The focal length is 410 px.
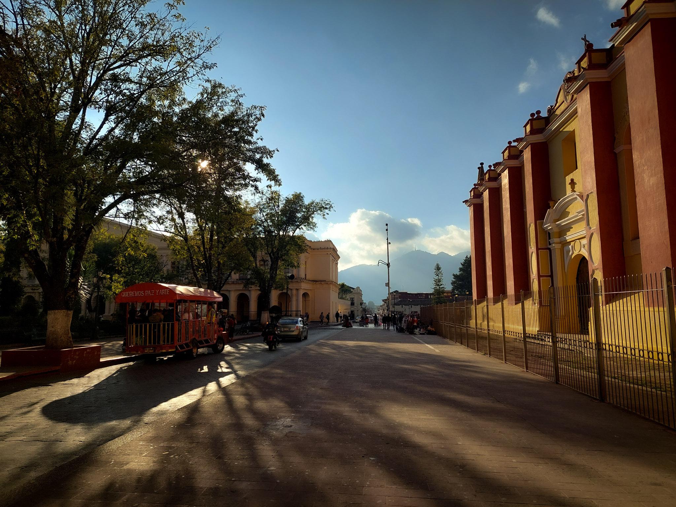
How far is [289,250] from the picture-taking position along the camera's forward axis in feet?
120

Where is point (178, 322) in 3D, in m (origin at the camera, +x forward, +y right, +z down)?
(14.47, -5.62, 2.45)

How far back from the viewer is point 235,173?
629 inches

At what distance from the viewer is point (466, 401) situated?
7.63 m

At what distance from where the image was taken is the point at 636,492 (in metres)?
3.70

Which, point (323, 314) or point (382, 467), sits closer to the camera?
point (382, 467)

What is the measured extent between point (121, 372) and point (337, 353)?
25.9 ft

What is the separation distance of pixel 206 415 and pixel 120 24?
12.2 metres

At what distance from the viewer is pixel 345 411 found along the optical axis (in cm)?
679

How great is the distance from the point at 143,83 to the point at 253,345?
1354cm

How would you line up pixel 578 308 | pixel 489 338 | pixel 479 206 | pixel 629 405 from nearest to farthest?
pixel 629 405
pixel 578 308
pixel 489 338
pixel 479 206

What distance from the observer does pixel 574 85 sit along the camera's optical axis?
15.6 meters

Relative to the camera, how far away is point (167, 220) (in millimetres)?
17531

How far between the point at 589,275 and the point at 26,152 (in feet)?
62.3

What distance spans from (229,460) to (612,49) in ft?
58.1

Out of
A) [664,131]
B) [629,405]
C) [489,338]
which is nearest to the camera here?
[629,405]

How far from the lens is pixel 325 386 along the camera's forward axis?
9.15 metres

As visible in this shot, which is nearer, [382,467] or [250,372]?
[382,467]

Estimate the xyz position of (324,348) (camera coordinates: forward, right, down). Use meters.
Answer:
(19.31, -0.64, 4.44)

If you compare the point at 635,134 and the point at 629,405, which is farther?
the point at 635,134

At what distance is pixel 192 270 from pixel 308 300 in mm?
36744

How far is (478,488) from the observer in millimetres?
3814

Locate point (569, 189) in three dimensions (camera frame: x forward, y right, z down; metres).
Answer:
(17.91, 10.10, -2.78)
